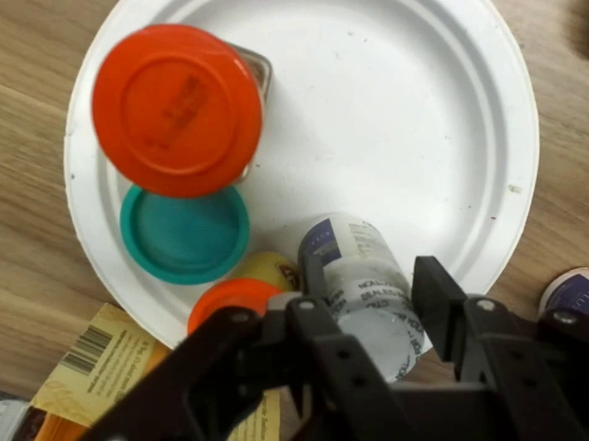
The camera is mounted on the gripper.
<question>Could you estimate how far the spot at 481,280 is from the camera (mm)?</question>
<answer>The spot at 481,280 sits about 228 millimeters away.</answer>
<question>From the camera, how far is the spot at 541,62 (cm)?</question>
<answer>Somewhere near 21.6 centimeters.</answer>
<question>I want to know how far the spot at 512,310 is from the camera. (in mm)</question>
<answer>256 millimeters, roughly.</answer>
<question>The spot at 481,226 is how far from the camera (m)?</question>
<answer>It's about 0.224 meters away.</answer>
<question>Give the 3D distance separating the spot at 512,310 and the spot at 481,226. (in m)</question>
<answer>Straight line: 0.065 meters.</answer>
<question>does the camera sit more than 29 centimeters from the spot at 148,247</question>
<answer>no</answer>
